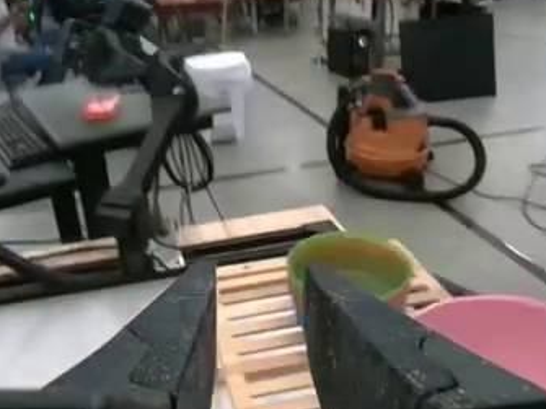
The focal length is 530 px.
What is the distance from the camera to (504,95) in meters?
4.962

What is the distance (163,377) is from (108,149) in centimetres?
136.4

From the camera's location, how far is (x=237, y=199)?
125.16 inches

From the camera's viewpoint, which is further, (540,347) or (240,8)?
(240,8)

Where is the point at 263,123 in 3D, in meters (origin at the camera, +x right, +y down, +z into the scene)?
(-0.096, -0.693, 4.510)

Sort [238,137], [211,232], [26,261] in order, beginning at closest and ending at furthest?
1. [26,261]
2. [211,232]
3. [238,137]

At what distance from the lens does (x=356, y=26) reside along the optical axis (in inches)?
208.70

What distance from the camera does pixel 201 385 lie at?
3.13 inches

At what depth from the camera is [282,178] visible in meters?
3.451

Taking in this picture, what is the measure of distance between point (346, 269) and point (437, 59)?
15.205 ft

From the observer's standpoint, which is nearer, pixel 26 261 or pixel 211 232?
pixel 26 261

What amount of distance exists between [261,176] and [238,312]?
9.566 feet

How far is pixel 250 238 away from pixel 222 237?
61mm

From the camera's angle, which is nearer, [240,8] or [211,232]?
[211,232]

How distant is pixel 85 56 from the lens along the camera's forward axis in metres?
0.641

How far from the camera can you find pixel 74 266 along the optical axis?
0.950 metres

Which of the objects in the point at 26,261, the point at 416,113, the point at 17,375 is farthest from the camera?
the point at 416,113

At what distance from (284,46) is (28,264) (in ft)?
19.726

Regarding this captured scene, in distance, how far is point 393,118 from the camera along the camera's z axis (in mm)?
3317

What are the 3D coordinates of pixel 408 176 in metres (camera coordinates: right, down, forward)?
(0.807, -0.170, 3.326)

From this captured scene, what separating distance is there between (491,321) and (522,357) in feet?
0.104

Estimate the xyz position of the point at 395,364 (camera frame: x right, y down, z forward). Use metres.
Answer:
(0.015, 0.019, 0.067)

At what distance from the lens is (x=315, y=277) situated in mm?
101
